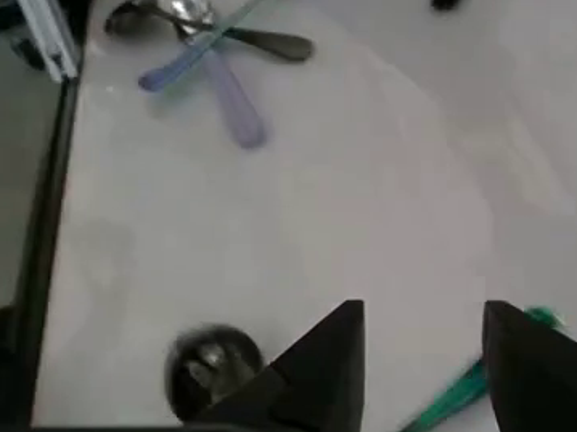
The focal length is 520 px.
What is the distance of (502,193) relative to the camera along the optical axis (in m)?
0.245

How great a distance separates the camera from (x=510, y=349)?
84 mm

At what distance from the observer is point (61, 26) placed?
455 millimetres

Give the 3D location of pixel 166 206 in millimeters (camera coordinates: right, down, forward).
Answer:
(-69, -5, 322)

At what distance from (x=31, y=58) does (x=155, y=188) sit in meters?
0.233

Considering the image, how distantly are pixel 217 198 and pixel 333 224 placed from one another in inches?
2.98

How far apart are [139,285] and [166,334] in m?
0.039

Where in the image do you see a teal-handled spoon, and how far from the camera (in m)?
[454, 399], 0.197 m

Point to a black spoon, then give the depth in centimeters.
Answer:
(212, 363), 23.4 centimeters

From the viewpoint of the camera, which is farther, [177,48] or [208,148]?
[177,48]

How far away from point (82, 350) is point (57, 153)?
165 millimetres

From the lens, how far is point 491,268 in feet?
0.733

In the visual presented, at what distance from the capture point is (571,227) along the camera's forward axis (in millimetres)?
221

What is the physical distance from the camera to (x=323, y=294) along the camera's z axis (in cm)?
24.8

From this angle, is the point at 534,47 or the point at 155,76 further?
the point at 155,76

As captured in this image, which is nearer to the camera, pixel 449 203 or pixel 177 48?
pixel 449 203

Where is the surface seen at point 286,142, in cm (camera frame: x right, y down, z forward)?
(0.0, -4.4, 31.8)

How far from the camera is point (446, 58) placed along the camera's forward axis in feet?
1.033

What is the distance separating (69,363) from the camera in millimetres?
278
